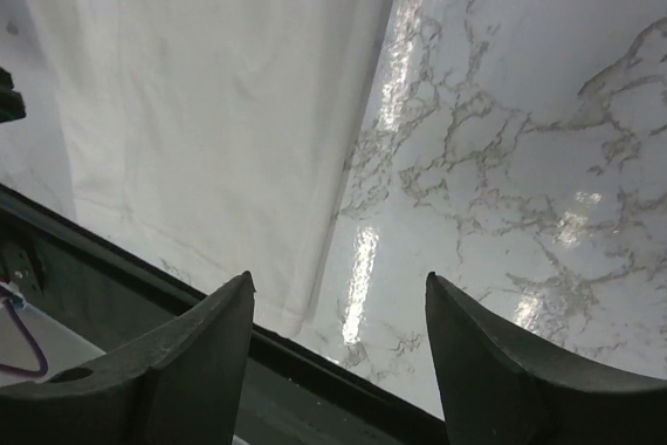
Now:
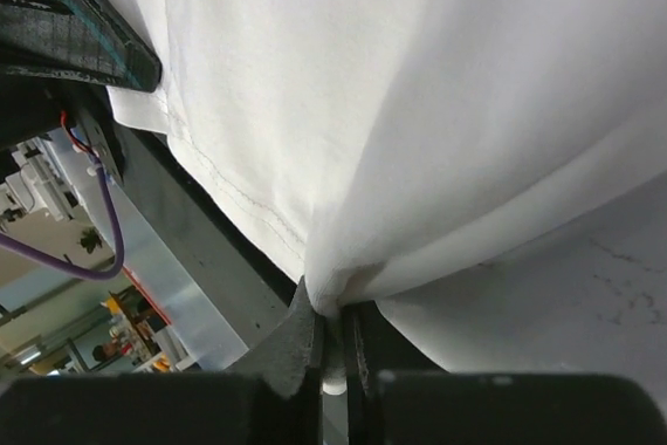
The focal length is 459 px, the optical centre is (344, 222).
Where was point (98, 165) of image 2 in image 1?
[5, 297]
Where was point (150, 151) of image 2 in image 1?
[72, 256]
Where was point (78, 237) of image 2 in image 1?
out of view
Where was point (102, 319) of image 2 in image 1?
out of view
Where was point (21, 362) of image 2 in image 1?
out of view
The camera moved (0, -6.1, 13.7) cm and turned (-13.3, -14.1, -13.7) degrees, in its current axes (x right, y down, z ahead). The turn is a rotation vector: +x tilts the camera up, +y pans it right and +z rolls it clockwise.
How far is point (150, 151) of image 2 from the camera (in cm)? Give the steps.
Match in image 1: (72, 256)
Lens distortion: small
With the camera's turn undone = (72, 256) rotated by (13.3, 14.1, 13.7) degrees = (215, 103)
Disparity in x = 215 − 150 = 65 px
Pixels from centre = 215 − 344 = -129 px
Depth = (focal length × move right − pixels from centre × move ahead) / disparity = (459 × 0 − (-129) × 13.7) / 65 = (0 − (-1767.3)) / 65 = 1767.3 / 65 = 27.2 cm
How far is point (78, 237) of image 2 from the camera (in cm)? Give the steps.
Match in image 1: out of view, so can't triangulate
Depth by eye ≈ 386.3 cm
